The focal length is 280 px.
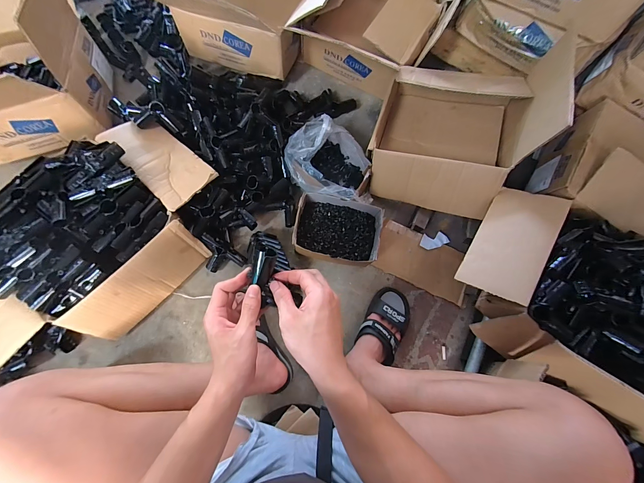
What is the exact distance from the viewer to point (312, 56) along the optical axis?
2.869ft

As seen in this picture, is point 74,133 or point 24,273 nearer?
point 24,273

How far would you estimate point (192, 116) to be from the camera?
705mm

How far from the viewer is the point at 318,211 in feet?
2.38

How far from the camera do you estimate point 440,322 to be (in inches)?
28.77

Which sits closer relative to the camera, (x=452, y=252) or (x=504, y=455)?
(x=504, y=455)

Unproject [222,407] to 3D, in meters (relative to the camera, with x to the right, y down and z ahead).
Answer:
(-0.115, 0.192, 0.320)

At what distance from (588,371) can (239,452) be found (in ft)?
1.90

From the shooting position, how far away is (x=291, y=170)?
70.9 cm

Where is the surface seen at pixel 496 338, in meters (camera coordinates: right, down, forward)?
(0.378, 0.209, 0.600)

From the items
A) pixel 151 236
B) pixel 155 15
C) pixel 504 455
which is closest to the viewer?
pixel 504 455

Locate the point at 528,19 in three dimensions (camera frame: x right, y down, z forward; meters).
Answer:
(0.481, -0.519, 0.647)

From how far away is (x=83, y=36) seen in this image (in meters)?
0.73

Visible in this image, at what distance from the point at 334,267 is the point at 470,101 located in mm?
631

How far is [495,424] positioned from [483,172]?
502 mm

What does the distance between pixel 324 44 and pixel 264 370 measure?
888 mm

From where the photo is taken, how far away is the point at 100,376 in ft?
1.41

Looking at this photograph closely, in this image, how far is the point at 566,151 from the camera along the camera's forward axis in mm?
679

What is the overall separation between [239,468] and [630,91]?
3.679 ft

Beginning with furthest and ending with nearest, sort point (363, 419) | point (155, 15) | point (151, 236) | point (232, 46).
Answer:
point (155, 15)
point (232, 46)
point (151, 236)
point (363, 419)

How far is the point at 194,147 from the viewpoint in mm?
713

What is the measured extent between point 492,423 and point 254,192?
60.5 cm

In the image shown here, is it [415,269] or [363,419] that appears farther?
[415,269]
